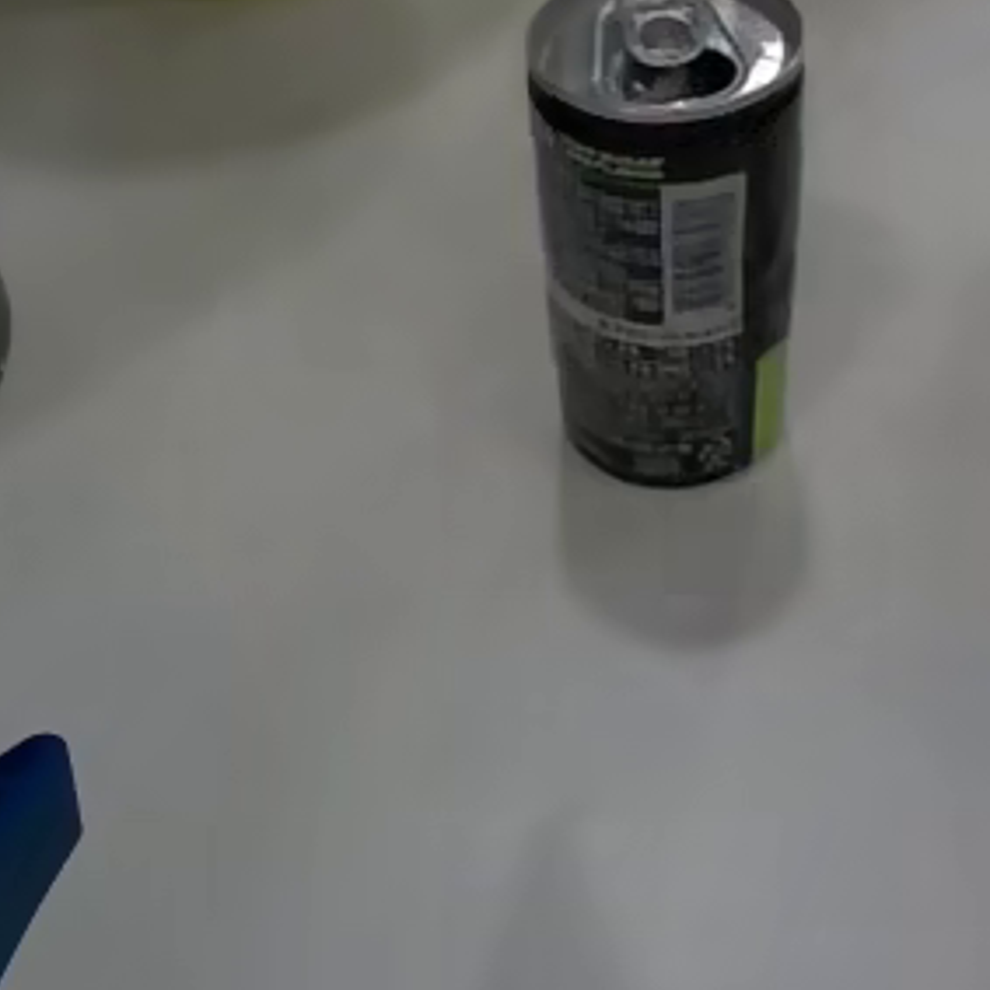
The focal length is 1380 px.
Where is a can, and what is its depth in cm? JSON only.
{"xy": [669, 141], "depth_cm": 24.0}
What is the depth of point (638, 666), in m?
0.28
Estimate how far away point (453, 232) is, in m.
0.38
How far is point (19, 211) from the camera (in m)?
0.40
